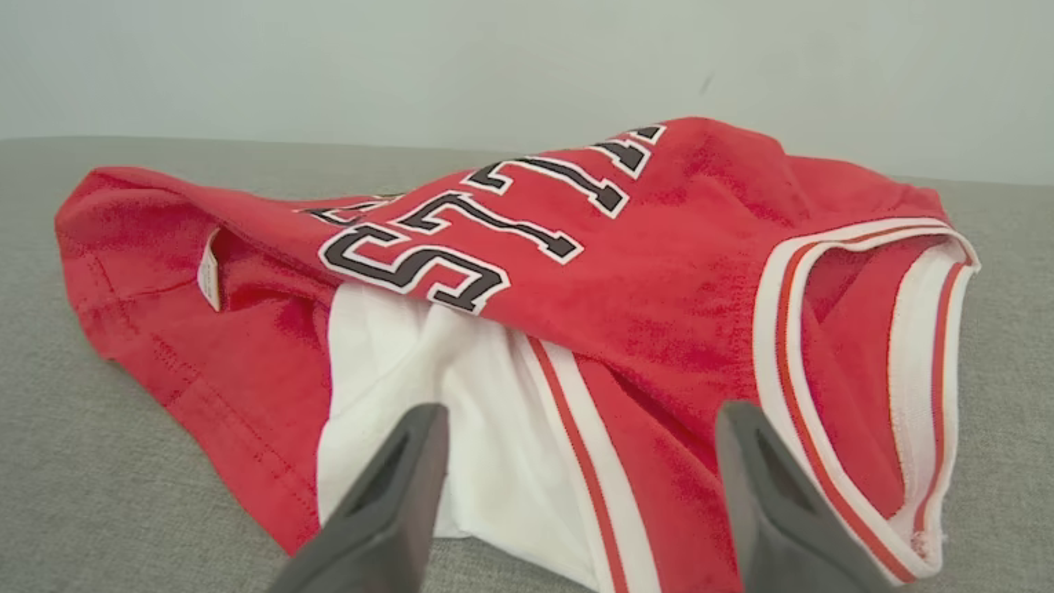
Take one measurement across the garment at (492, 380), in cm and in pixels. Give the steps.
Real size ~ 27.3 cm
Edges: (169, 408), (954, 341)
Size in the image = sqrt((954 - 169)**2 + (408 - 341)**2) = 788 px
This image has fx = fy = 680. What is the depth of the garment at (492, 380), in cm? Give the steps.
Depth = focal length * real size / size in the image = 680 * 27.3 / 788 = 23.6 cm
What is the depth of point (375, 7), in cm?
55.1
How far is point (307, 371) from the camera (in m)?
0.23
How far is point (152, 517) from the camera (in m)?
0.21
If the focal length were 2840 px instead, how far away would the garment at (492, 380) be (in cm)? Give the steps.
Depth = focal length * real size / size in the image = 2840 * 27.3 / 788 = 98.4 cm
